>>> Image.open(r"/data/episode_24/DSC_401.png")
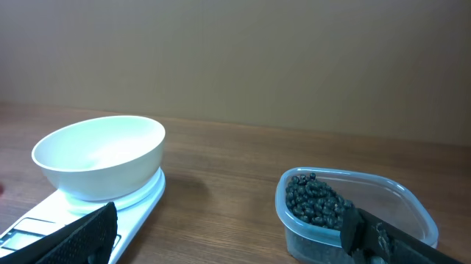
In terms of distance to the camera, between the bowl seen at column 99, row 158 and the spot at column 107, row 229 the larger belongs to the bowl seen at column 99, row 158.
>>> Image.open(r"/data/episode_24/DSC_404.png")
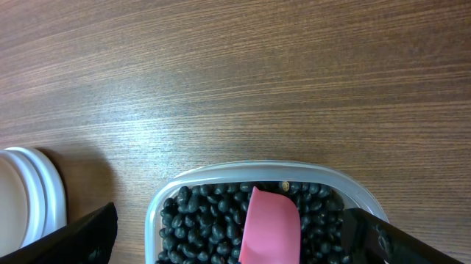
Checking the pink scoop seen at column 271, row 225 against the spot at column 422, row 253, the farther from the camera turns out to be the pink scoop seen at column 271, row 225.
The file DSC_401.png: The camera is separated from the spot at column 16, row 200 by 36.4 cm.
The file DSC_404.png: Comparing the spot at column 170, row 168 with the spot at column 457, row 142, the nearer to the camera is the spot at column 457, row 142.
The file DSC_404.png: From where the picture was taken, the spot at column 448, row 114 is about 18.2 cm away.
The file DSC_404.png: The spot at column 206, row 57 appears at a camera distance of 25.4 cm.
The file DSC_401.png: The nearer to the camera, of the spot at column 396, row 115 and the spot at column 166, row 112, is the spot at column 396, row 115.
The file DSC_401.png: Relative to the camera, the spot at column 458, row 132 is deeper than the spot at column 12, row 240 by 26.8 cm.
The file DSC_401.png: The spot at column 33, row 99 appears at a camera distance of 76.2 cm.
